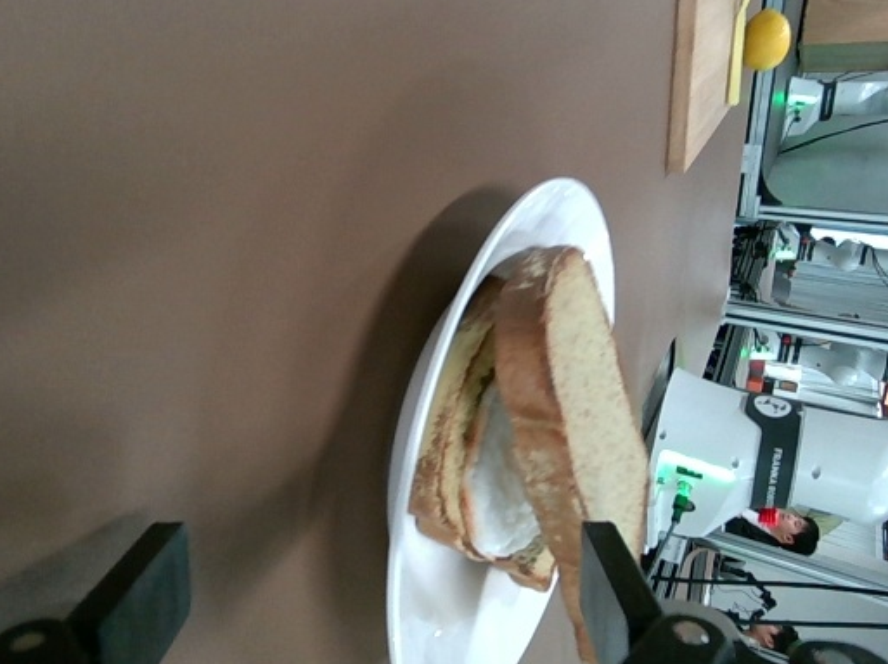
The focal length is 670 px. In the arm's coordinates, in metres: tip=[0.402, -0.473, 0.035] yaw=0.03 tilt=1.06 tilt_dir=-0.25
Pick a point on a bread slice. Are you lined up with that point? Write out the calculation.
Bread slice: at (582, 457)
Where the gripper would land if it went straight down: (262, 489)
Gap right in the picture ~ 0.093 m
Gap up in the picture ~ -0.026 m, ignoring height (the point only appears above the landing spot because of the viewpoint)
Picture right, in the arm's axes = (cos(yaw), sin(yaw)) = (cos(0.03), sin(0.03)) = (1.000, 0.030)
Picture up, in the arm's axes = (-sin(yaw), cos(yaw)) = (-0.030, 1.000)
Move = gap right * picture right + gap up * picture up = 0.093 * (1.000, 0.030) + (-0.026) * (-0.030, 1.000) = (0.094, -0.023) m
Target = tip + move = (0.402, -0.473) + (0.094, -0.023) = (0.496, -0.496) m
Distance to move = sqrt(0.094**2 + (-0.023)**2) = 0.097 m
Lined up (within 0.02 m)? 0.097 >= 0.02, so no
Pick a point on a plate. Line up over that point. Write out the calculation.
Plate: at (463, 623)
Where the gripper would land if it went straight down: (262, 489)
Gap right in the picture ~ 0.084 m
Gap up in the picture ~ -0.116 m
Picture right, in the arm's axes = (cos(yaw), sin(yaw)) = (cos(0.03), sin(0.03)) = (1.000, 0.030)
Picture up, in the arm's axes = (-sin(yaw), cos(yaw)) = (-0.030, 1.000)
Move = gap right * picture right + gap up * picture up = 0.084 * (1.000, 0.030) + (-0.116) * (-0.030, 1.000) = (0.087, -0.113) m
Target = tip + move = (0.402, -0.473) + (0.087, -0.113) = (0.489, -0.586) m
Distance to move = sqrt(0.087**2 + (-0.113)**2) = 0.143 m
Lined up to begin with (within 0.02 m)? 0.143 >= 0.02, so no
